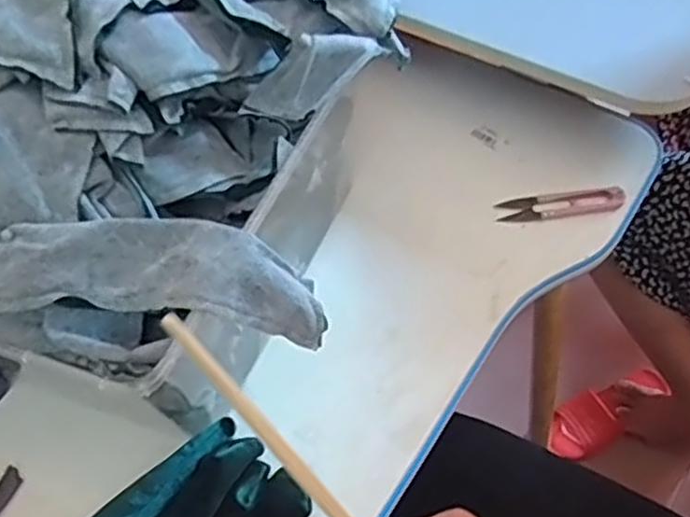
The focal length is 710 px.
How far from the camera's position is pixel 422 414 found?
0.48 m

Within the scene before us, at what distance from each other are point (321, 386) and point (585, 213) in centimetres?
25.4

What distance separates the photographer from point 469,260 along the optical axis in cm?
55.4

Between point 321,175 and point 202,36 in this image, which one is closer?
point 202,36

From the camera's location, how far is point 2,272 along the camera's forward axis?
0.40 meters

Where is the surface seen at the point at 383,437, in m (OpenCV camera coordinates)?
(0.026, 0.121, 0.472)

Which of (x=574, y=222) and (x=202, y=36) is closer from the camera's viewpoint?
(x=202, y=36)

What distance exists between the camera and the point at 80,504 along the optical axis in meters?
0.47

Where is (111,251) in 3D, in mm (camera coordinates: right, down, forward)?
(-124, -3, 402)

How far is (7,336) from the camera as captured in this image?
0.42 m

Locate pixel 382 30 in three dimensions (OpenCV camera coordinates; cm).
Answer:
(2.5, -14.5, 47.0)

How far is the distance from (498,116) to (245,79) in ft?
0.84

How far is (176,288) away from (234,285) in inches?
1.18

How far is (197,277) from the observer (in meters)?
0.38

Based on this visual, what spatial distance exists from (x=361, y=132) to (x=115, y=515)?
0.36 m

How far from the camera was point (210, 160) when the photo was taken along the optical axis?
45.7 cm

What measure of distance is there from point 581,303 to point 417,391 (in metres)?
0.76

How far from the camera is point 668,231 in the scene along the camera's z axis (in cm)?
84.3

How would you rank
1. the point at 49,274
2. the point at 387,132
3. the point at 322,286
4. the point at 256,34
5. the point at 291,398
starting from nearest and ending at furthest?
the point at 49,274
the point at 256,34
the point at 291,398
the point at 322,286
the point at 387,132

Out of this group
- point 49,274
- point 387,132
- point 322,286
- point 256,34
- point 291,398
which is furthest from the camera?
point 387,132

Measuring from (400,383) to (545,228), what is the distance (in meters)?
0.18

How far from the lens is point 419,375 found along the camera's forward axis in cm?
49.6

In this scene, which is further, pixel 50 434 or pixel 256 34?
pixel 50 434
